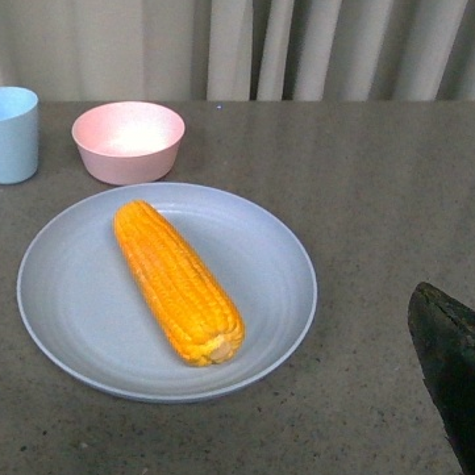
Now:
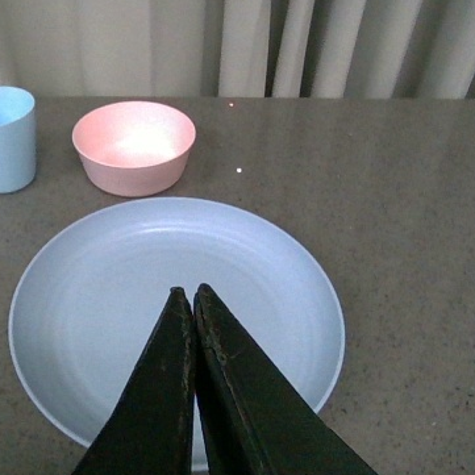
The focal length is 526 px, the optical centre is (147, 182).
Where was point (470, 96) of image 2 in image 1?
[439, 98]
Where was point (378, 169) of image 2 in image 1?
[353, 160]
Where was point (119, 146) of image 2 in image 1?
[114, 140]
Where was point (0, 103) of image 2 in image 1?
[5, 100]
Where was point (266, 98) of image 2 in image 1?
[251, 100]
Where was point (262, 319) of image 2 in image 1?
[244, 284]
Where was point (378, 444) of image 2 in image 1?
[346, 385]
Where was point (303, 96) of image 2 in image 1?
[285, 99]
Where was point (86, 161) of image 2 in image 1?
[84, 152]
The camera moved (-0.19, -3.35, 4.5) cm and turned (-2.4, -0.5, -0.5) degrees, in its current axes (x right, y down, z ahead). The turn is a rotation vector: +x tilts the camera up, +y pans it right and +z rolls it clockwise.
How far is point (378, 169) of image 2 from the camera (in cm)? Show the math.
Same point in image 1: (353, 160)
Lens distortion: small
Without the rotation = (353, 160) rotated by (2.4, 0.5, 0.5) degrees = (359, 140)
Shift in y = 140 - 169 = -29 px
Pixels from centre = 140 - 182 = -42 px
Depth = (focal length * move down - pixels from centre * move ahead) / shift = (526 * (-3.35) - (-42) * 4.5) / (-29) = (-1762.1 - (-189)) / (-29) = -1573.1 / (-29) = 54.2 cm
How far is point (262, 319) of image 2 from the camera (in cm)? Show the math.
Same point in image 1: (244, 284)
Lens distortion: small
Without the rotation = (244, 284) rotated by (2.4, 0.5, 0.5) degrees = (247, 262)
Shift in y = 262 - 319 = -57 px
Pixels from centre = 262 - 182 = 80 px
Depth = (focal length * move down - pixels from centre * move ahead) / shift = (526 * (-3.35) - 80 * 4.5) / (-57) = (-1762.1 - 360) / (-57) = -2122.1 / (-57) = 37.2 cm
